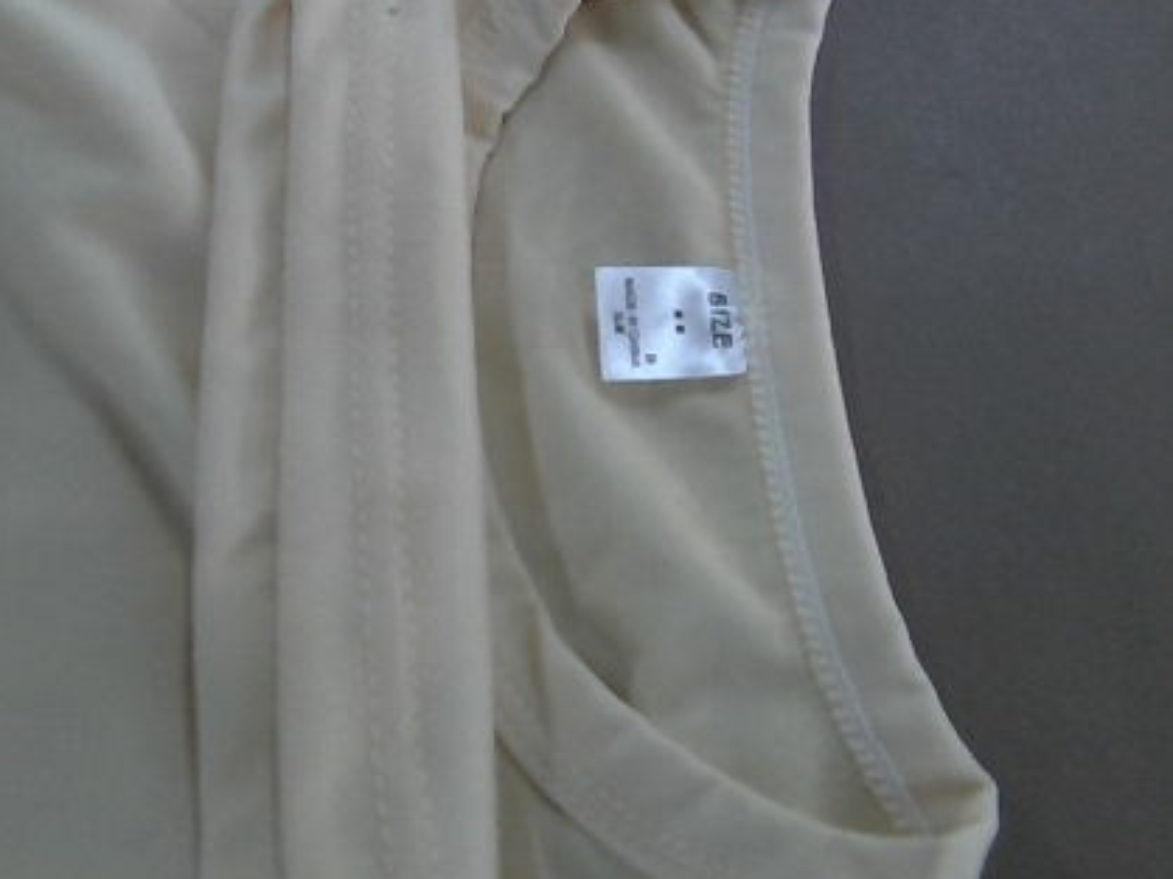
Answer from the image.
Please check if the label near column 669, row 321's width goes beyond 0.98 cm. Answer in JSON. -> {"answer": true}
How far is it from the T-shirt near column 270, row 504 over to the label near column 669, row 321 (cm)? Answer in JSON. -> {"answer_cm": 7.3}
